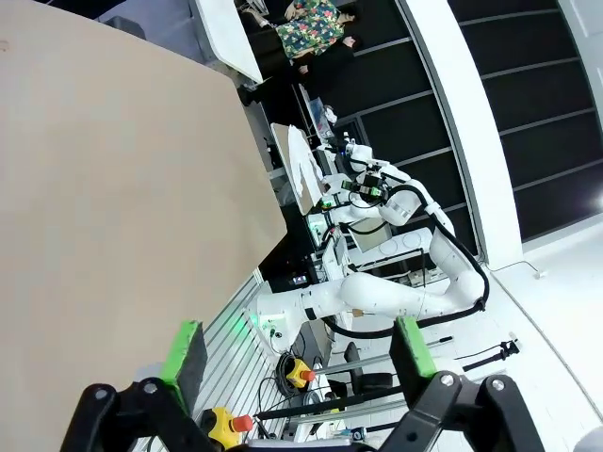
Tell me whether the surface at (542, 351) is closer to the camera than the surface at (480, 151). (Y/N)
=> Y.
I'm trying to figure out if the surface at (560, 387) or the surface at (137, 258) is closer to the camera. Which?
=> surface at (137, 258)
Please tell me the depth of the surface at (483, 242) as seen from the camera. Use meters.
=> 4.13
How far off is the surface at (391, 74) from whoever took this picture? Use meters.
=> 4.01
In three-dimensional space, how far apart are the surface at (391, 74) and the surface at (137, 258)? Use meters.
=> 4.35
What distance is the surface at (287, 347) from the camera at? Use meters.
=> 1.10
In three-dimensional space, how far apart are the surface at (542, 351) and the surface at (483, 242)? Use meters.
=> 2.10
